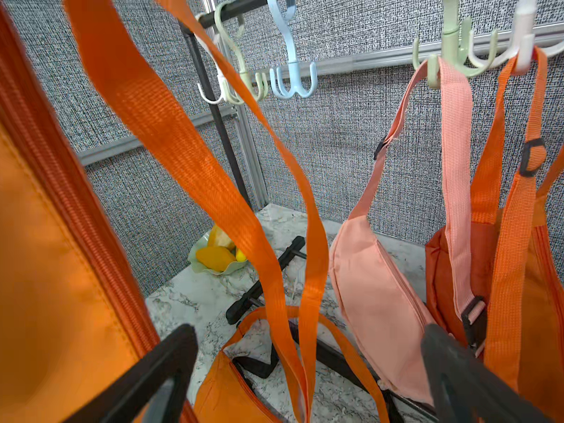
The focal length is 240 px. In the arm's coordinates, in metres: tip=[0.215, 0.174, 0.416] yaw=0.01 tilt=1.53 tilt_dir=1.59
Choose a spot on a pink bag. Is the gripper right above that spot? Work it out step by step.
Pink bag: at (385, 313)
Going straight down, the gripper lands: below the image
Offset right in the image ≈ 0.080 m
Offset up in the image ≈ 0.202 m
Image right, in the arm's axes = (cos(yaw), sin(yaw)) = (cos(0.01), sin(0.01)) = (1.000, 0.010)
Image up, in the arm's axes = (-sin(yaw), cos(yaw)) = (-0.010, 1.000)
Move = offset right × image right + offset up × image up = 0.080 × (1.000, 0.010) + 0.202 × (-0.010, 1.000) = (0.078, 0.203) m
Target = tip + move = (0.215, 0.174) + (0.078, 0.203) = (0.293, 0.377) m
Distance to move = √(0.078² + 0.203²) = 0.217 m
Lined up (within 0.02 m)? 0.217 ≥ 0.02, so no
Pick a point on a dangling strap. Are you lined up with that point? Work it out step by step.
Dangling strap: at (456, 90)
Going straight down, the gripper lands: below the image
Offset right in the image ≈ 0.139 m
Offset up in the image ≈ 0.175 m
Image right, in the arm's axes = (cos(yaw), sin(yaw)) = (cos(0.01), sin(0.01)) = (1.000, 0.010)
Image up, in the arm's axes = (-sin(yaw), cos(yaw)) = (-0.010, 1.000)
Move = offset right × image right + offset up × image up = 0.139 × (1.000, 0.010) + 0.175 × (-0.010, 1.000) = (0.137, 0.176) m
Target = tip + move = (0.215, 0.174) + (0.137, 0.176) = (0.352, 0.350) m
Distance to move = √(0.137² + 0.176²) = 0.223 m
Lined up (within 0.02 m)? 0.223 ≥ 0.02, so no
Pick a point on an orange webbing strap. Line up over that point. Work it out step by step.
Orange webbing strap: at (503, 335)
Going straight down, the gripper lands: below the image
Offset right in the image ≈ 0.181 m
Offset up in the image ≈ 0.105 m
Image right, in the arm's axes = (cos(yaw), sin(yaw)) = (cos(0.01), sin(0.01)) = (1.000, 0.010)
Image up, in the arm's axes = (-sin(yaw), cos(yaw)) = (-0.010, 1.000)
Move = offset right × image right + offset up × image up = 0.181 × (1.000, 0.010) + 0.105 × (-0.010, 1.000) = (0.180, 0.107) m
Target = tip + move = (0.215, 0.174) + (0.180, 0.107) = (0.395, 0.281) m
Distance to move = √(0.180² + 0.107²) = 0.209 m
Lined up before the move (within 0.02 m)? 0.209 ≥ 0.02, so no
